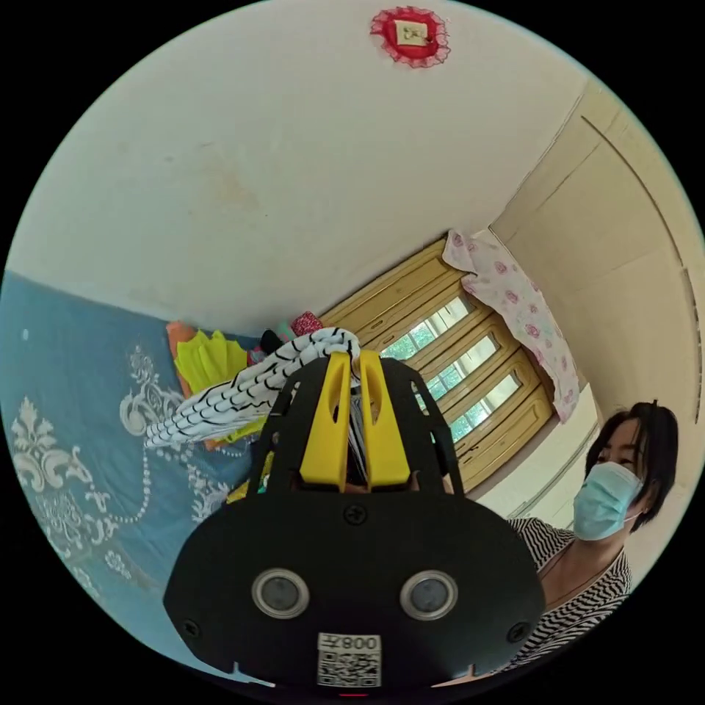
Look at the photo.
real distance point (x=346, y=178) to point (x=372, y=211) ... 14.4 inches
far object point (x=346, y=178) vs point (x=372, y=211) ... point (x=372, y=211)
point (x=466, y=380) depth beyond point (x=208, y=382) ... 42.3 inches
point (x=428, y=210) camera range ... 53.2 inches
